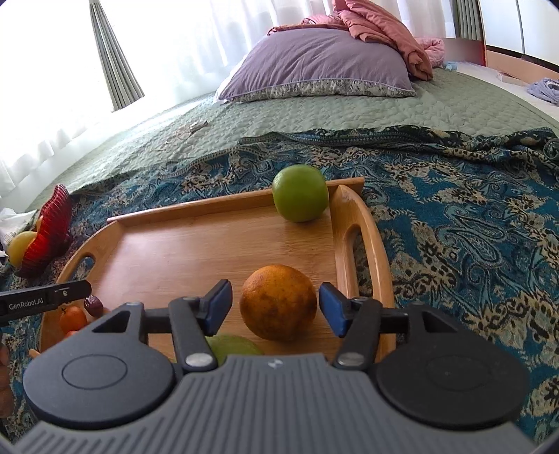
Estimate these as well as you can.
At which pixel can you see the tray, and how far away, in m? (x=196, y=251), 0.27 m
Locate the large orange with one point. (x=278, y=302)
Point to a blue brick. I don't see a blue brick.
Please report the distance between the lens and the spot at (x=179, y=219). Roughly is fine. 0.33 m.
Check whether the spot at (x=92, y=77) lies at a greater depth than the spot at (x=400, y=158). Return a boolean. true
